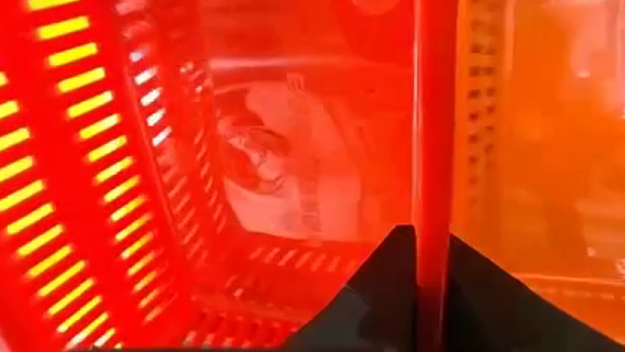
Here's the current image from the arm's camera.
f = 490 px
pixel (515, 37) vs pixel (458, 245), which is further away pixel (515, 37)
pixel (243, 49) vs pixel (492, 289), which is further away pixel (243, 49)
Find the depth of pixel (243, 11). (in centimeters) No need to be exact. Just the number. 20
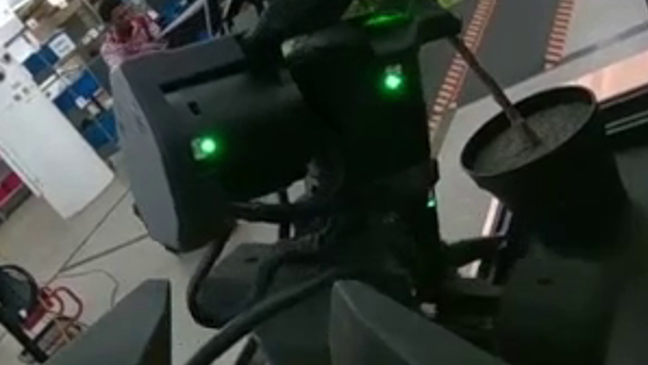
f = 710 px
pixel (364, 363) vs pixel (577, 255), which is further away pixel (577, 255)
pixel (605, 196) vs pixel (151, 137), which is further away pixel (605, 196)
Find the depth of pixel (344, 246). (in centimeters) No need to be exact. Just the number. 28
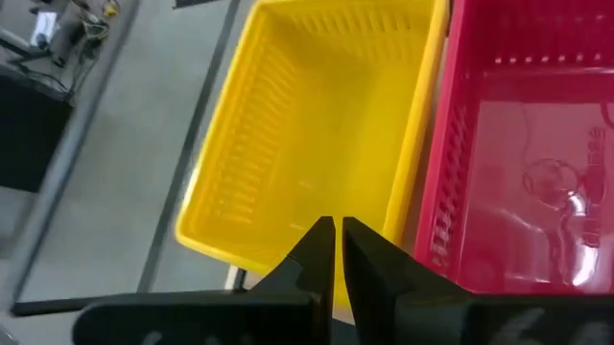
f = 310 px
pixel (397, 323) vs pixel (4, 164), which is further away pixel (4, 164)
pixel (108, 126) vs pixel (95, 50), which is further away pixel (95, 50)
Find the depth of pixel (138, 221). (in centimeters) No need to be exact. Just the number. 167
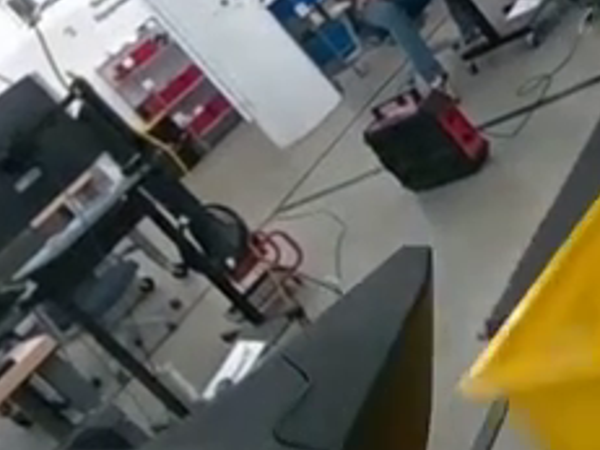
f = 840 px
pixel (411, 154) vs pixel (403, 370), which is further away pixel (411, 154)
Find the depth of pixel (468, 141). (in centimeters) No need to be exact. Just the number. 356
